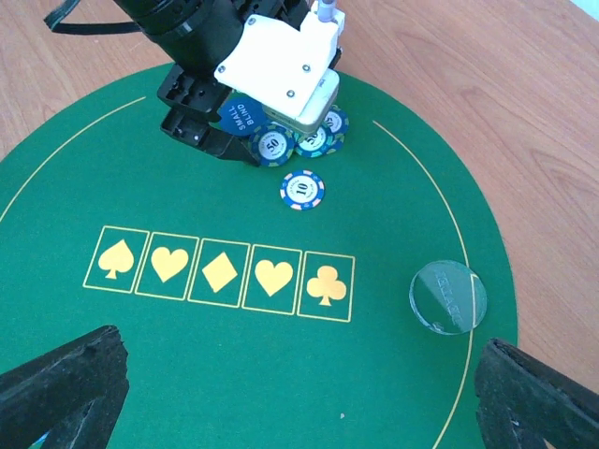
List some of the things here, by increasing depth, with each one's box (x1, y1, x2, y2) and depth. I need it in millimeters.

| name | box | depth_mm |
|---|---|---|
| clear round disc | [409, 260, 488, 335] | 294 |
| green poker mat | [0, 65, 517, 449] | 298 |
| blue poker chip | [280, 170, 325, 210] | 337 |
| blue poker chip | [295, 123, 335, 158] | 348 |
| blue poker chip | [327, 135, 344, 154] | 353 |

